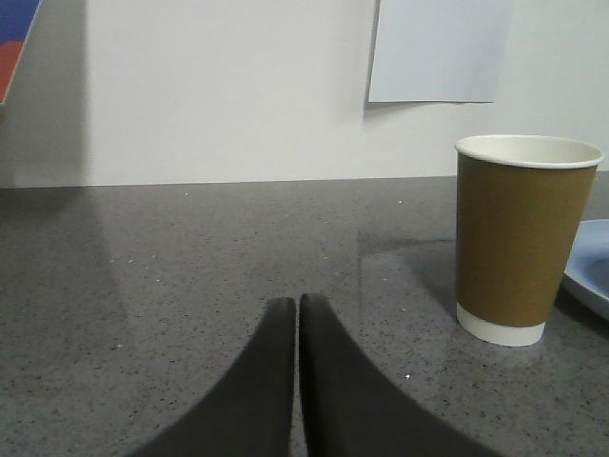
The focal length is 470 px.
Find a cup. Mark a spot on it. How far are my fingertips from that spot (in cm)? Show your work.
Where the fingertips would meet: pixel (295, 324), depth ≈ 12.0 cm
Cup: pixel (523, 185), depth ≈ 27.5 cm
Ahead = object depth - fingertip depth = 27.5 - 12.0 = 15.5 cm
Right of the fingertips ≈ 13.4 cm
Down from the fingertips ≈ -4.3 cm
Straight-line distance = sqrt(ahead^2 + right^2 + down^2) = sqrt(15.5^2 + 13.4^2 + (-4.3)^2) = 20.9 cm
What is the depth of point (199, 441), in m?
0.061
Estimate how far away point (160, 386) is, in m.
0.280
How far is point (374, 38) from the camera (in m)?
0.646
